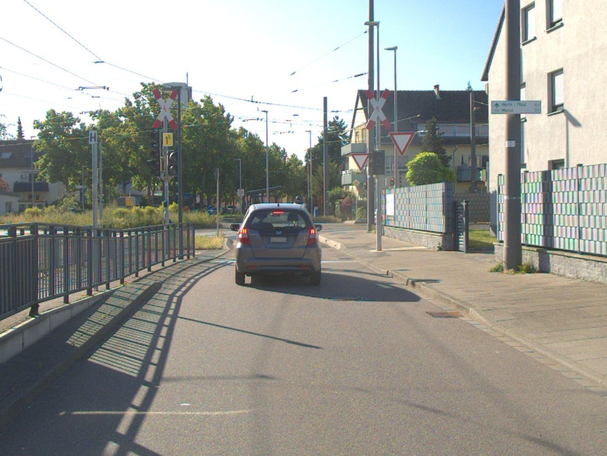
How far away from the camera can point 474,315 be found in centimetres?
1070

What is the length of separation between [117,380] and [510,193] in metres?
10.4

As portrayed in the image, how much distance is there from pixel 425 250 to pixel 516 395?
16.7 metres

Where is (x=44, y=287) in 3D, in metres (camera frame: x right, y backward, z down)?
(-2.93, -8.33, 0.64)

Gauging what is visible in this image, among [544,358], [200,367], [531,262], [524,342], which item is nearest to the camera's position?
[200,367]

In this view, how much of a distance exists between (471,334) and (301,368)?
291 cm

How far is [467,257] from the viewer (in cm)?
1918

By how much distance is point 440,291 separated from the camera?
12.7m

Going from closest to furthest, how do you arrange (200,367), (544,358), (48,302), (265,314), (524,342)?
1. (200,367)
2. (544,358)
3. (524,342)
4. (48,302)
5. (265,314)

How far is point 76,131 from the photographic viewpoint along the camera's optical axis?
75.4 m

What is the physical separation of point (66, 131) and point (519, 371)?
76.2m

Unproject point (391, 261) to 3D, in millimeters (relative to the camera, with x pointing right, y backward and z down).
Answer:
(2285, -19648, 825)

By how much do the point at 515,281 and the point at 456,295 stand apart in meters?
1.86

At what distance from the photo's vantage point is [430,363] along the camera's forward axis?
755cm

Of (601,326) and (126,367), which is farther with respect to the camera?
(601,326)

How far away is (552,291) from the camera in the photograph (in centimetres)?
1183

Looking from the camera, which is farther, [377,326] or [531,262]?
[531,262]

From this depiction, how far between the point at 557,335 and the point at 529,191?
23.8 feet

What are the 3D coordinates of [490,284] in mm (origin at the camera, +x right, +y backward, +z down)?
(3246, -13187, 938)

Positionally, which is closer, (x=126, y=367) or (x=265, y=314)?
(x=126, y=367)

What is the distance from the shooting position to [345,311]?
11.0m

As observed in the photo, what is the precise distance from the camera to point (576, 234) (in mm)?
13527

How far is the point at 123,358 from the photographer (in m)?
7.45
